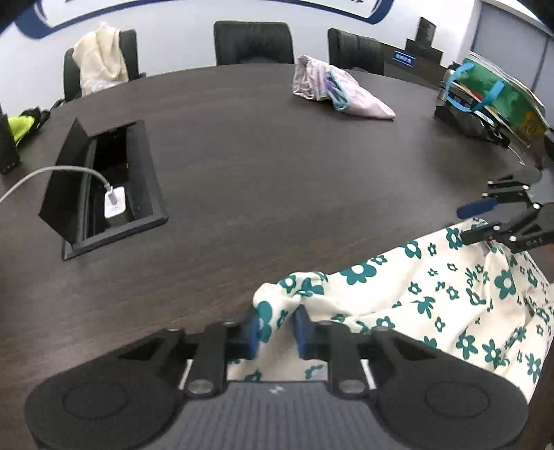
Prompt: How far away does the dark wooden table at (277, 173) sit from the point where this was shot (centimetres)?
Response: Somewhere near 30 cm.

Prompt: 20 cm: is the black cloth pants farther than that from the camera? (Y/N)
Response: I can't find the black cloth pants in this picture.

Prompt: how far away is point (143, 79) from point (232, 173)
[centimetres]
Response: They're about 65 cm apart.

